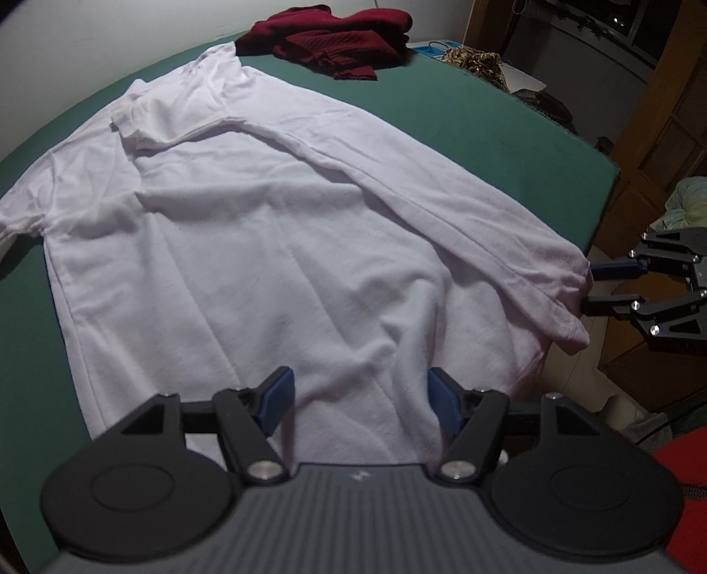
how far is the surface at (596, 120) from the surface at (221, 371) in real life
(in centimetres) 288.6 centimetres
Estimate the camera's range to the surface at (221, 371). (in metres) 0.165 metres
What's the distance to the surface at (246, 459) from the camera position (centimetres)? 6.3 centimetres
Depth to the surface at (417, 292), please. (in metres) 0.200 metres
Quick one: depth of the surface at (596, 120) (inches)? 71.9 inches
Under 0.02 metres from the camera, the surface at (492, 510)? no
